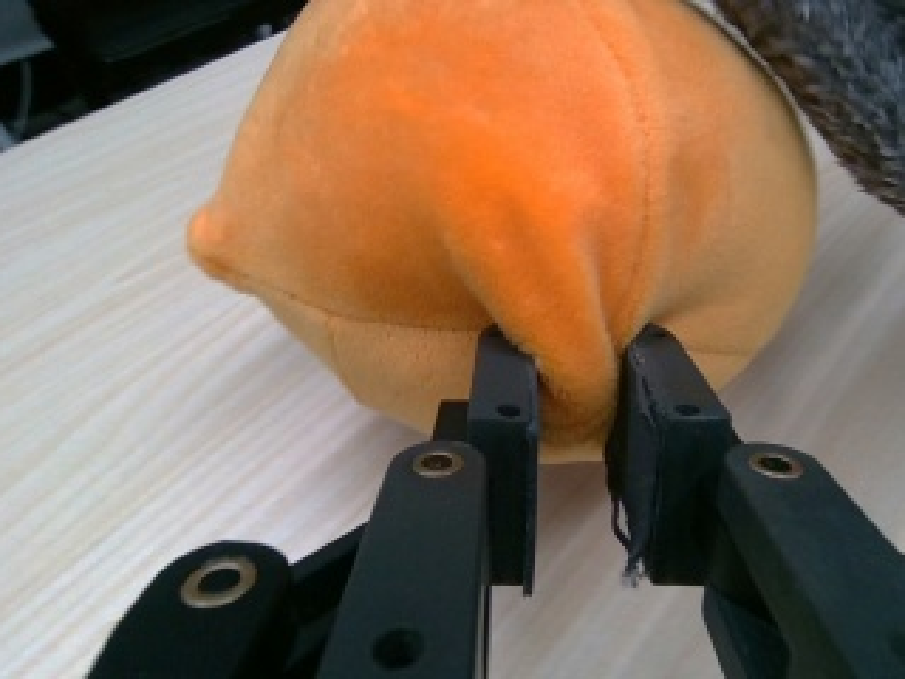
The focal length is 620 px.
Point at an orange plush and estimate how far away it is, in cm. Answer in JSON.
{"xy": [521, 165], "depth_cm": 8.3}
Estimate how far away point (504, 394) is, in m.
0.081
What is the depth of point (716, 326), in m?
0.111
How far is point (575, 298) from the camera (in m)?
0.087
